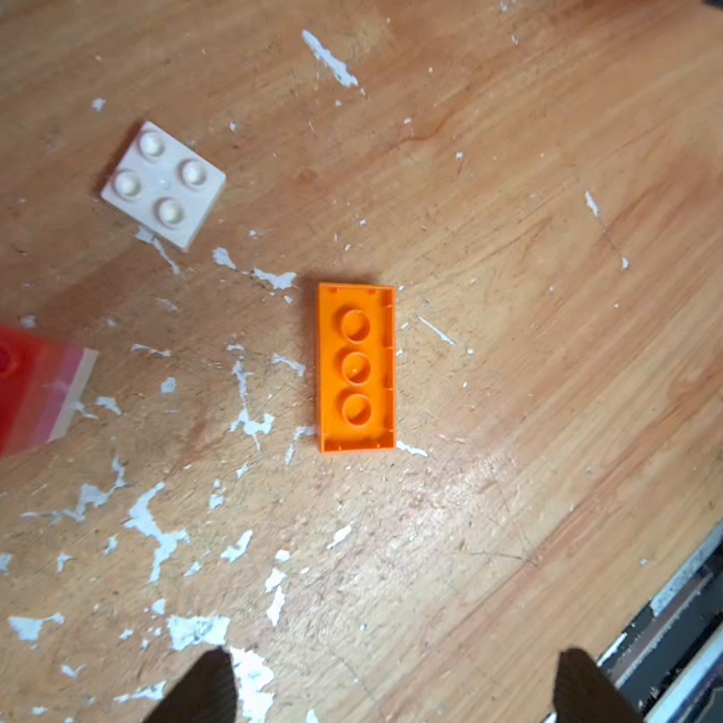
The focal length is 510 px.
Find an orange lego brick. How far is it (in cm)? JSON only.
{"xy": [355, 309], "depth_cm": 20.3}
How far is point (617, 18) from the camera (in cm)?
25.6
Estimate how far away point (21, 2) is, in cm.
17.7
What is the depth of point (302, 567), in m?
0.212
